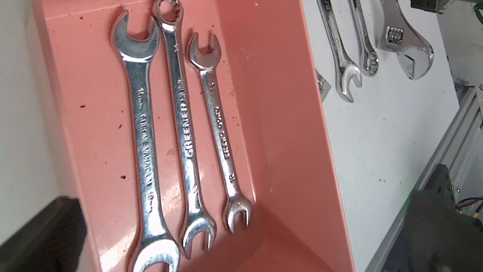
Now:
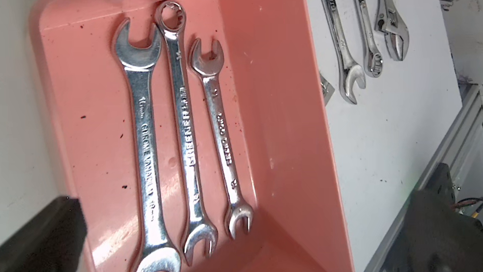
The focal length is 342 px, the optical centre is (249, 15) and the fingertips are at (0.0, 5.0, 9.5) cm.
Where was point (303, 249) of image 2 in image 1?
[303, 243]
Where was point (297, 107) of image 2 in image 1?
[294, 102]
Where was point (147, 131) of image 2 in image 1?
[145, 122]
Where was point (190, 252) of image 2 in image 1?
[188, 245]
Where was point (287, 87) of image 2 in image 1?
[283, 82]
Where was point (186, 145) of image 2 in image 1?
[184, 137]
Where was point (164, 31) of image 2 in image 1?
[162, 24]
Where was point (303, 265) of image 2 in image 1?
[303, 259]
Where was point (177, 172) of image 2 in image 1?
[175, 164]
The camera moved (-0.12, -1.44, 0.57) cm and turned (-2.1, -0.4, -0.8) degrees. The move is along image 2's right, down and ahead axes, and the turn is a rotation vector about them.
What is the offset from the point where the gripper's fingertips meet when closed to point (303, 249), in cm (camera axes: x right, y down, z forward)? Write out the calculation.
Match in image 1: (303, 243)
Lens distortion: small
With the camera's turn undone = (303, 243) rotated by (2.1, 0.4, 0.8) degrees = (301, 226)
Disparity in y = 226 - 249 = -23 px
Pixels from centre = 226 - 15 = 211 px
Depth = (focal length * move down - pixels from centre * move ahead) / disparity = (342 * (-1.44) - 211 * 0.57) / (-23) = (-492.48 - 120.27) / (-23) = -612.75 / (-23) = 26.6 cm
Right of the camera ≈ 4.2 cm
Down from the camera ≈ 17.1 cm
From the fingertips = (right, down, depth) - fingertips = (4.2, 17.1, 26.6) - (0.0, 5.0, 9.5) = (4.2, 12.1, 17.1) cm
Between the fingers? no
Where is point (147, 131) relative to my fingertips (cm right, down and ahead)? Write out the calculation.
Match in image 1: (145, 122)
Lens distortion: small
With the camera's turn undone = (145, 122) rotated by (2.1, 0.4, 0.8) degrees = (147, 107)
Disparity in y = 107 - 131 = -24 px
Pixels from centre = 107 - 15 = 92 px
Depth = (focal length * move down - pixels from centre * move ahead) / disparity = (342 * (-1.44) - 92 * 0.57) / (-24) = (-492.48 - 52.44) / (-24) = -544.92 / (-24) = 22.7 cm
Right of the camera ≈ -6.8 cm
Down from the camera ≈ 7.2 cm
From the fingertips = (right, down, depth) - fingertips = (-6.8, 7.2, 22.7) - (0.0, 5.0, 9.5) = (-6.8, 2.2, 13.2) cm
Between the fingers? no
